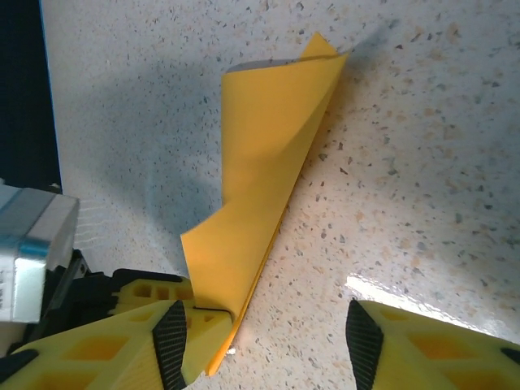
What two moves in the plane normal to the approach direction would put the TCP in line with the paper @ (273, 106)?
0.1 inches right, 1.8 inches up

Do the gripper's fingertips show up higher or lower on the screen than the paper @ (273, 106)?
lower

